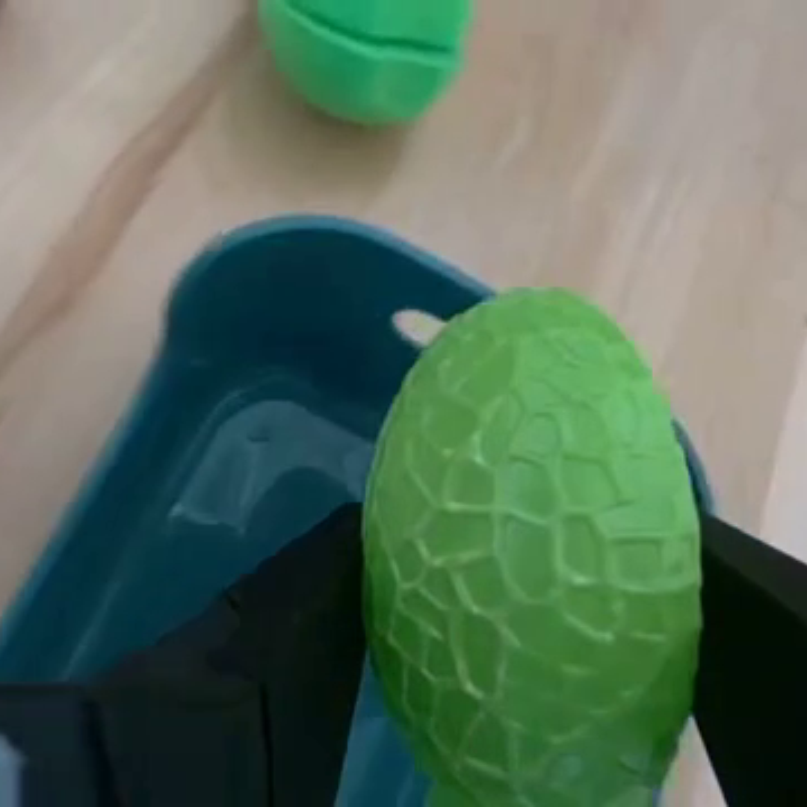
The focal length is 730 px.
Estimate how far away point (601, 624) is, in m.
0.074
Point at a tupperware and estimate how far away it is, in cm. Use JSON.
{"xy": [247, 438], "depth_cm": 15.9}
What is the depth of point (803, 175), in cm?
25.0
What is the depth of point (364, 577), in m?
0.089
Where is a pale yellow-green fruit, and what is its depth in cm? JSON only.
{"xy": [532, 527], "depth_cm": 7.5}
